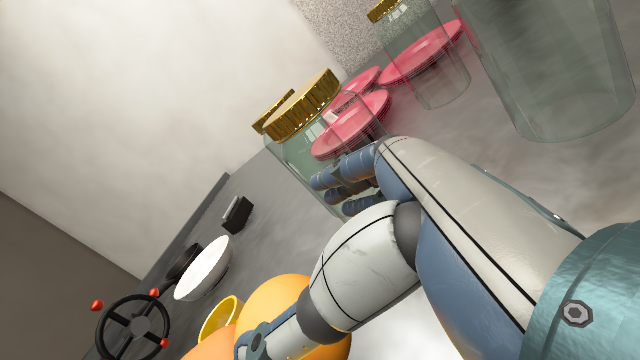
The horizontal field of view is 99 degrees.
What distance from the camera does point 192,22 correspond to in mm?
1454

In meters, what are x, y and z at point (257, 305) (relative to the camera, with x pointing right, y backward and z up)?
(-0.046, -0.202, -0.093)

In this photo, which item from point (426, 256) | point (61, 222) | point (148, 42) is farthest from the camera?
point (61, 222)

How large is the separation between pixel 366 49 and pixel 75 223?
8.594 ft

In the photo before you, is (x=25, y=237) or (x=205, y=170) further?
(x=25, y=237)

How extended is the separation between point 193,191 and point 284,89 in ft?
3.391

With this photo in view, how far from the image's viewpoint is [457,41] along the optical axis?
74.0 cm

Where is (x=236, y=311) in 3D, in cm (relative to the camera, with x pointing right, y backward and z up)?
(-10.8, -35.5, -17.0)

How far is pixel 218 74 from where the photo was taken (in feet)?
5.184

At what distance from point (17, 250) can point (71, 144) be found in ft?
3.100

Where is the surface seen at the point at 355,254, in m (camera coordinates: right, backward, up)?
(0.011, -0.083, -0.023)

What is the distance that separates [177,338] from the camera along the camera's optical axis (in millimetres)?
592

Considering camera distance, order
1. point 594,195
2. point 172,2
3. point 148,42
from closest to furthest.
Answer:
point 594,195 < point 172,2 < point 148,42

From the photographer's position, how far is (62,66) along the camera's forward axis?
5.307ft

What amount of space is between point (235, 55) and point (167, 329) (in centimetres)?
139.1

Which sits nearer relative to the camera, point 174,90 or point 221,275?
point 221,275

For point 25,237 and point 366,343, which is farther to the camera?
point 25,237

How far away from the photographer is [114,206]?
214.0 cm

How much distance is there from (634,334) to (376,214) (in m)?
0.056

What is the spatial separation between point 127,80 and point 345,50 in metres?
1.297

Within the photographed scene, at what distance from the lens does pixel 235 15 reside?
142.4 cm

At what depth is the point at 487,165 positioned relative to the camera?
13.54 inches

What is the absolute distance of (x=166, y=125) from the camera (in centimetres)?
176.3
